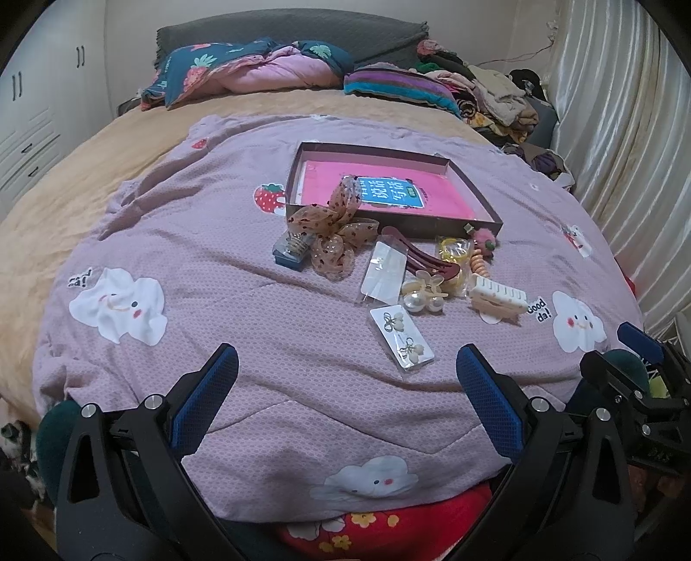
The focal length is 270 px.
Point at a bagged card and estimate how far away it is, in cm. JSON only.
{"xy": [385, 272], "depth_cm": 27.6}
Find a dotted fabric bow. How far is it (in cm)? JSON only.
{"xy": [335, 235], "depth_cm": 28.4}
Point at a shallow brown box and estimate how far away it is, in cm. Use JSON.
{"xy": [484, 203], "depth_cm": 38.1}
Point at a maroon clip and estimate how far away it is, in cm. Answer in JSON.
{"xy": [428, 259], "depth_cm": 29.7}
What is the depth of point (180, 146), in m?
0.480
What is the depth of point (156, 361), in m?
0.185
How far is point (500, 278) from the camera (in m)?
0.308
